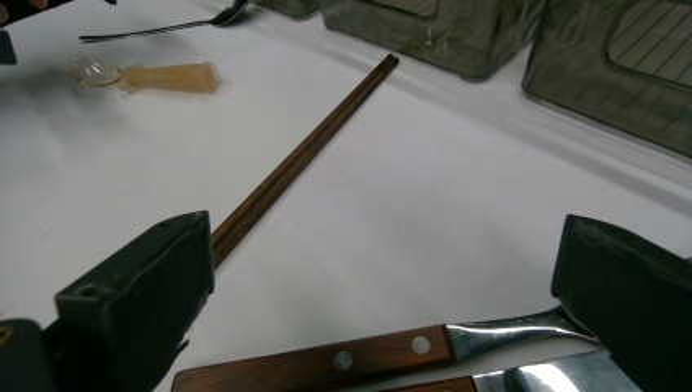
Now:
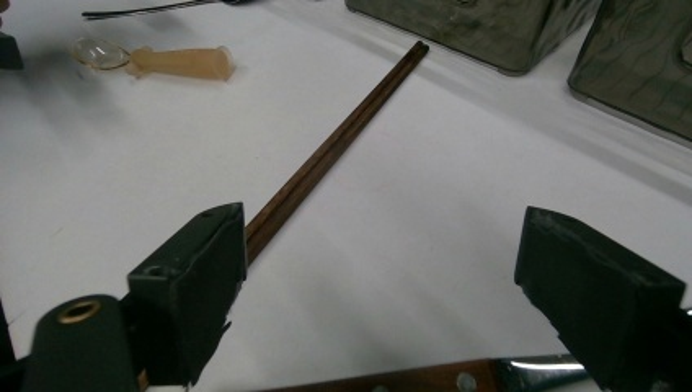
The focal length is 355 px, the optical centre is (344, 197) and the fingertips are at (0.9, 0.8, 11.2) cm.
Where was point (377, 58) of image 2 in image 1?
[352, 70]
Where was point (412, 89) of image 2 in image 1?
[382, 95]
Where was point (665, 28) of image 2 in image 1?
[594, 36]
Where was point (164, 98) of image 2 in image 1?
[153, 110]
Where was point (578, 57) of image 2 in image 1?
[528, 64]
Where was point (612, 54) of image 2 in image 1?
[558, 61]
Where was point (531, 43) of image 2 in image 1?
[487, 53]
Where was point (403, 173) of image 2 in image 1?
[373, 169]
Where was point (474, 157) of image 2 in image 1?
[437, 153]
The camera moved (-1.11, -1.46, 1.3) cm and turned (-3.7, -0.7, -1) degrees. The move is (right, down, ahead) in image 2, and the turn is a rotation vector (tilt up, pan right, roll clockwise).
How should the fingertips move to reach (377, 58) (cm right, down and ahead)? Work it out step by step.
In image 1: (352, 70)
Lens distortion: small
Corrected for the turn = (352, 70) rotated by (3.7, 0.7, 1) degrees = (359, 44)
Parallax in x = 359 − 377 = -18 px
Pixels from centre = 359 − 344 = 15 px
Depth = (focal length × move right − pixels from centre × move ahead) ÷ parallax = (355 × (-1.11) − 15 × 1.3) ÷ (-18) = (-394.05 − 19.5) ÷ (-18) = -413.55 ÷ (-18) = 23.0 cm
Right of the camera = (x − centre x) × depth ÷ focal length = (377 − 344) × 23.0 ÷ 355 = 2.1 cm
Down from the camera = (y − centre y) × depth ÷ focal length = (58 − 197) × 23.0 ÷ 355 = -9.0 cm
From the fingertips = (right, down, depth) − fingertips = (2.1, -9.0, 23.0) − (0.9, 0.8, 11.2) = (1.2, -9.8, 11.8) cm
If I closed now, would that point be between the fingertips? no
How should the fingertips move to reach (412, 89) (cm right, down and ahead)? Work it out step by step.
In image 1: (382, 95)
Lens distortion: small
Corrected for the turn = (382, 95) rotated by (3.7, 0.7, 1) degrees = (389, 70)
Parallax in x = 389 − 412 = -23 px
Pixels from centre = 389 − 344 = 45 px
Depth = (focal length × move right − pixels from centre × move ahead) ÷ parallax = (355 × (-1.11) − 45 × 1.3) ÷ (-23) = (-394.05 − 58.5) ÷ (-23) = -452.55 ÷ (-23) = 19.7 cm
Right of the camera = (x − centre x) × depth ÷ focal length = (412 − 344) × 19.7 ÷ 355 = 3.8 cm
Down from the camera = (y − centre y) × depth ÷ focal length = (89 − 197) × 19.7 ÷ 355 = -6.0 cm
From the fingertips = (right, down, depth) − fingertips = (3.8, -6.0, 19.7) − (0.9, 0.8, 11.2) = (2.9, -6.8, 8.5) cm
If I closed now, would that point be between the fingertips? no
